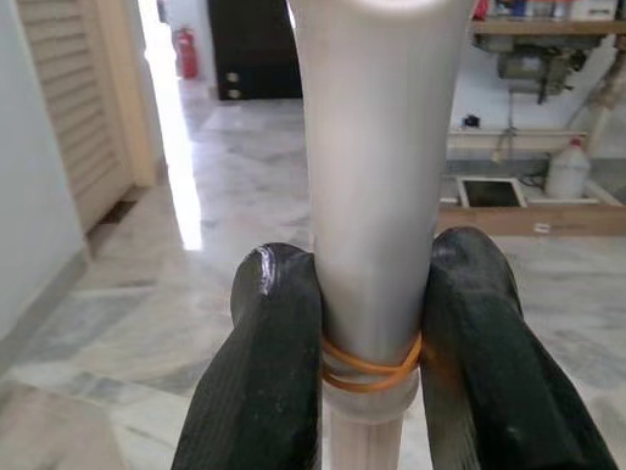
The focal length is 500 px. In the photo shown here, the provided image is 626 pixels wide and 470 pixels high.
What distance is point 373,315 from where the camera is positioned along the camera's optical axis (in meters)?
0.085

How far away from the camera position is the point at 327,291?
0.086 m

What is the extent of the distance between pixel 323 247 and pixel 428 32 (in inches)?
1.45

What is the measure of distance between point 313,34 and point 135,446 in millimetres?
1111

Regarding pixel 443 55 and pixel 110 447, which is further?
pixel 110 447

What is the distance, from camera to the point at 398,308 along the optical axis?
8.5 centimetres

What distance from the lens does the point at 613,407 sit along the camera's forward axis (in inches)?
41.36

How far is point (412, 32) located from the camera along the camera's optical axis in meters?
0.061

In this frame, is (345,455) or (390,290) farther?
(345,455)

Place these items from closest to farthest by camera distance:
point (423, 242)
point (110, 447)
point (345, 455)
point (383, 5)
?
point (383, 5), point (423, 242), point (345, 455), point (110, 447)

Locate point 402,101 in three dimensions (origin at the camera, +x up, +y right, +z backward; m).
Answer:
(0.018, 0.012, -0.066)

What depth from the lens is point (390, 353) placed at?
9.0 cm

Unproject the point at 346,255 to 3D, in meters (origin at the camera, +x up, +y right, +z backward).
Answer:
(-0.003, 0.005, -0.079)

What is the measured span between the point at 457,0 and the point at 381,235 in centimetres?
3.4

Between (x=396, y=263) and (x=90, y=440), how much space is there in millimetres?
1138

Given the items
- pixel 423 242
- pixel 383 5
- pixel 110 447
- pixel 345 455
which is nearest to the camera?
pixel 383 5

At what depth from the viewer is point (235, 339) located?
0.073 m

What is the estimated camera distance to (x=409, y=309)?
86 millimetres

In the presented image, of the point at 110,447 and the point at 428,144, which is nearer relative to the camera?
the point at 428,144

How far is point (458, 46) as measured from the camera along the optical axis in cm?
6.6

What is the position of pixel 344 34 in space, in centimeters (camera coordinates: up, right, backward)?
(2.5, 0.4, -6.3)

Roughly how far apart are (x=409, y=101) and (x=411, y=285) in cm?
3.2
